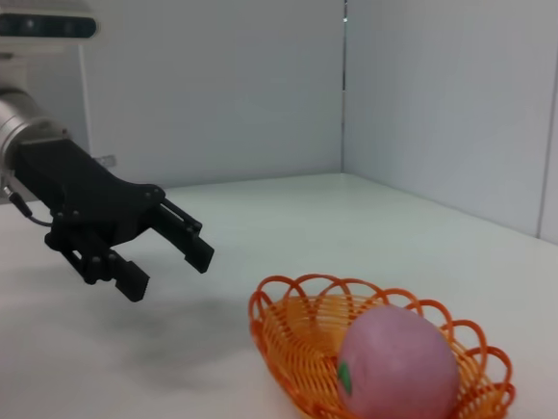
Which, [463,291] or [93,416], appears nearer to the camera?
[93,416]

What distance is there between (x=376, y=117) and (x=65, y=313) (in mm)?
586

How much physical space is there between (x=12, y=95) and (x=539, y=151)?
1.683ft

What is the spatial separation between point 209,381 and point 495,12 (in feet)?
1.762

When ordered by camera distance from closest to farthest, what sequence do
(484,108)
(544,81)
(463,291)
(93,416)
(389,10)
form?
(93,416) → (463,291) → (544,81) → (484,108) → (389,10)

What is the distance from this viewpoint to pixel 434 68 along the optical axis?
0.766 m

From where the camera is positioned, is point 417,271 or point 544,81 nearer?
point 417,271

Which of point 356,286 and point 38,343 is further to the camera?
point 356,286

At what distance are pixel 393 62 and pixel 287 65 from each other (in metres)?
0.168

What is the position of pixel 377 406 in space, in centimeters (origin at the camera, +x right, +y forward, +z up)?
(4.6, 27.7, -9.3)

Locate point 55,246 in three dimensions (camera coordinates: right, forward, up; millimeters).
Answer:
(-143, 375, -23)

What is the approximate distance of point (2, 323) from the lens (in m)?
0.432

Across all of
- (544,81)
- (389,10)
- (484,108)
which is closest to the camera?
(544,81)

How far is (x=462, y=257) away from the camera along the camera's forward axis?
0.573m

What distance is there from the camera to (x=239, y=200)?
791 millimetres

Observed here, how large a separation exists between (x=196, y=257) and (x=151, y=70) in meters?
0.510

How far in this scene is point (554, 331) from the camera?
42.2 centimetres

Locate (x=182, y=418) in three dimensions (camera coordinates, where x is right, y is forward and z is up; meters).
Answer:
(-0.053, 0.322, -0.114)

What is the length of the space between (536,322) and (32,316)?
14.84 inches

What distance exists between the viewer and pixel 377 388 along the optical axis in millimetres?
276

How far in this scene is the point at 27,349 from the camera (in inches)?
15.57

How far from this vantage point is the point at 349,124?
3.166ft

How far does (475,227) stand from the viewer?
0.673 meters
